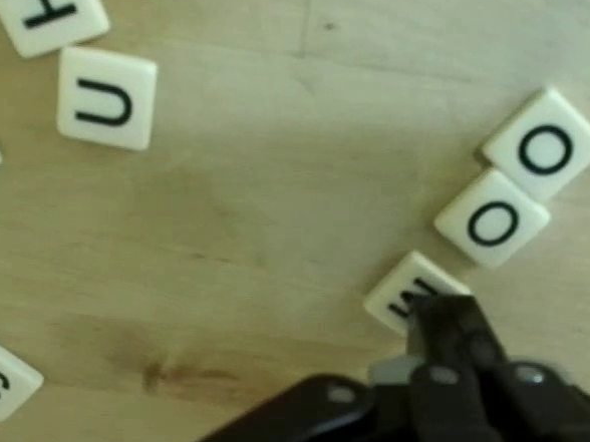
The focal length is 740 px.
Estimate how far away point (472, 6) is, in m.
0.143
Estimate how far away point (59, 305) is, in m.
0.180
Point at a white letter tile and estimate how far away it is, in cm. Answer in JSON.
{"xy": [396, 290], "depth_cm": 17.6}
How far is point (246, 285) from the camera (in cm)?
17.6
